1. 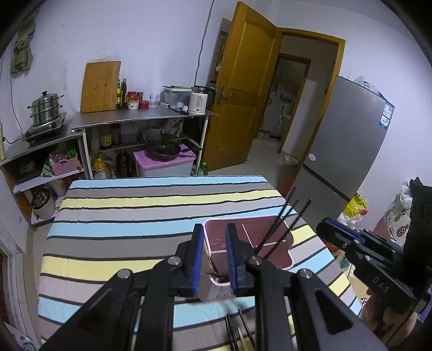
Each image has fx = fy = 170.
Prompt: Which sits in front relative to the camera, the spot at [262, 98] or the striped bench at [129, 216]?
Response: striped bench at [129, 216]

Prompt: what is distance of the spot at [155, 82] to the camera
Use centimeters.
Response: 125

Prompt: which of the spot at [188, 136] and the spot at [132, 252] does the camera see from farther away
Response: spot at [188, 136]

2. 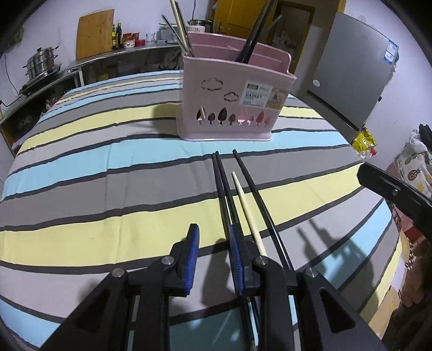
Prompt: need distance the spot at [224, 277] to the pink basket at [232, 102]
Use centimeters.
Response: 19

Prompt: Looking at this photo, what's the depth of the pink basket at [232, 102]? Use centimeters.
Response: 18

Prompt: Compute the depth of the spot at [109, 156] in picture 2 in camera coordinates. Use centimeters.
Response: 17

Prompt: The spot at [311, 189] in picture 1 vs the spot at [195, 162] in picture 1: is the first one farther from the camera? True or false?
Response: false

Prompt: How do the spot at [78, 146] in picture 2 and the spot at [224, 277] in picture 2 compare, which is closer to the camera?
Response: spot at [224, 277] in picture 2

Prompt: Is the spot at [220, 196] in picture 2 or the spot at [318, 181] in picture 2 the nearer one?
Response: spot at [220, 196] in picture 2

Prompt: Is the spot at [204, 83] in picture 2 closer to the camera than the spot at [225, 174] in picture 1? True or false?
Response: true

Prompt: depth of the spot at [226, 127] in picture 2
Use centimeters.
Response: 21

